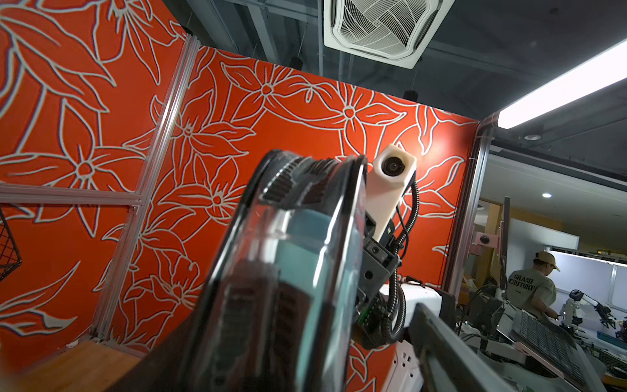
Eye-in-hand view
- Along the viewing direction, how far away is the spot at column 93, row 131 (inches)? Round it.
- 22 inches.
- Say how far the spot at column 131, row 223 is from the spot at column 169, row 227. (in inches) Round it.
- 4 inches.
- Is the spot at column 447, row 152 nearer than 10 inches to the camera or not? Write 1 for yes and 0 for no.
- 0
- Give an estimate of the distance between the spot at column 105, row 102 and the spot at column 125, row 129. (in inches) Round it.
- 3 inches.
